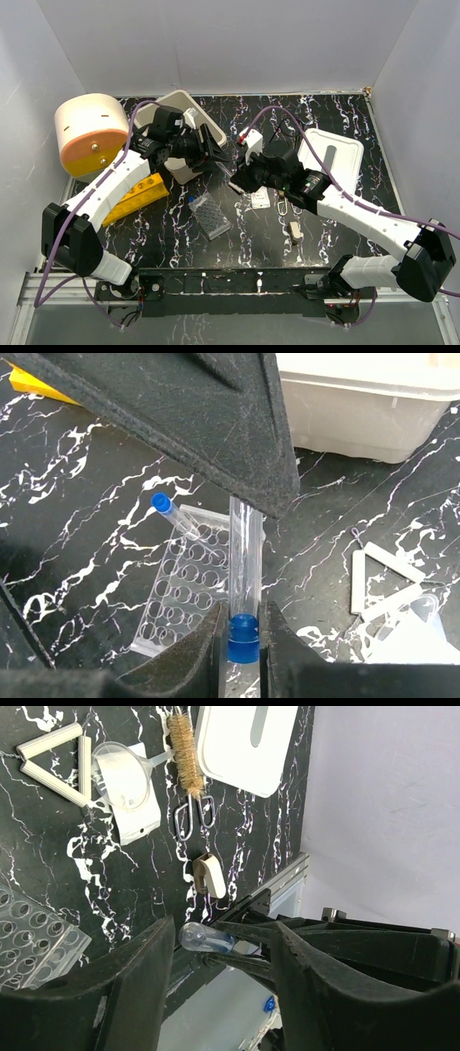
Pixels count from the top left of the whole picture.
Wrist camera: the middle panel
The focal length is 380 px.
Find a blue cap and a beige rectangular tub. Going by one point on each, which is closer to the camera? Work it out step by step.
Blue cap: at (244, 640), depth ≈ 14.2 cm
Beige rectangular tub: at (382, 411), depth ≈ 24.8 cm
Depths: 14.2 < 24.8
Closer: blue cap
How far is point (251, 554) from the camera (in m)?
0.145
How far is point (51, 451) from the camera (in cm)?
41.1
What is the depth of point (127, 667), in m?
0.348
